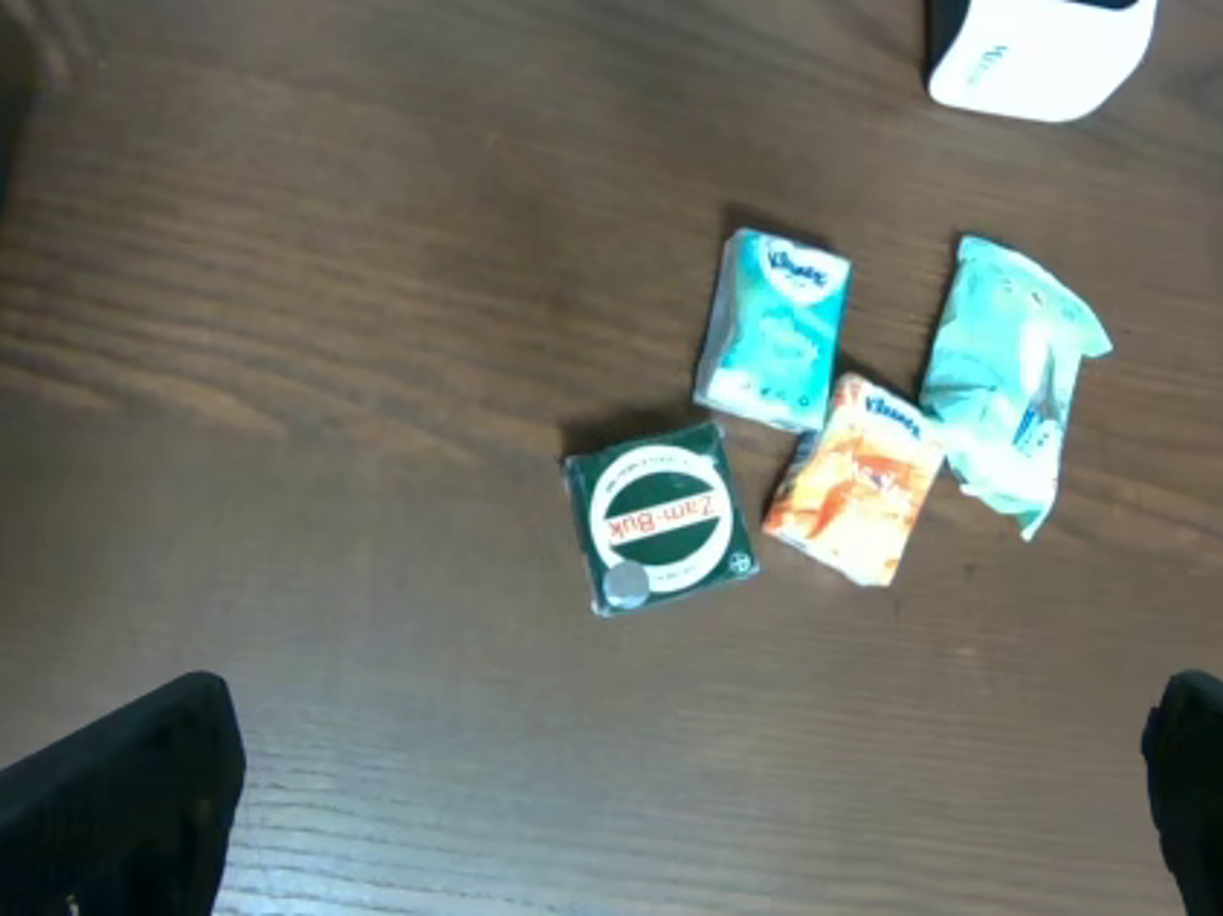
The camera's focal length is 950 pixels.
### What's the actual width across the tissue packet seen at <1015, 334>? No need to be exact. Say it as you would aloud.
Six centimetres

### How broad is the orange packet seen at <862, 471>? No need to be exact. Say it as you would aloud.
Five centimetres

